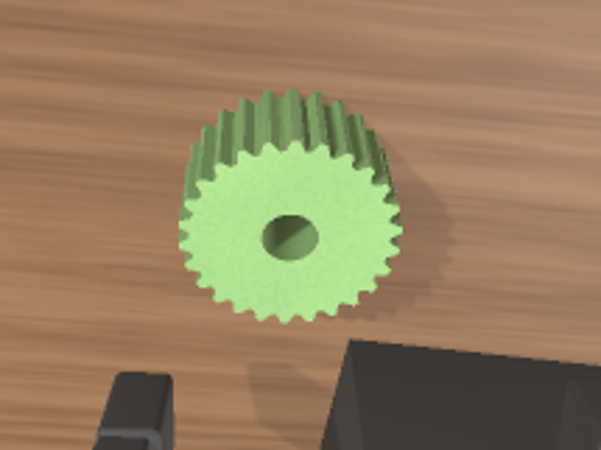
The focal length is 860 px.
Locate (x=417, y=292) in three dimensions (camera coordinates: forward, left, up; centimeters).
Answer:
(15.0, -2.0, -1.1)

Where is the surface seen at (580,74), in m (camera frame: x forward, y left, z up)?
(0.127, -0.041, 0.022)

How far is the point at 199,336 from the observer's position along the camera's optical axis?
15.4cm

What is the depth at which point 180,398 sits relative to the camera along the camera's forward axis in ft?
0.533

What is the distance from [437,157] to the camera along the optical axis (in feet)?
0.441

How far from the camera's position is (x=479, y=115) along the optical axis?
0.131m

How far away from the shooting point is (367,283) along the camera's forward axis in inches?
5.04

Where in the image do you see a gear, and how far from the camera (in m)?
[289,177], 0.117 m

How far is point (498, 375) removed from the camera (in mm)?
153

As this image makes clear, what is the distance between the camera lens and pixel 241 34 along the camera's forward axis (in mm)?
121

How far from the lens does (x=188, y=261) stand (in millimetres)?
124
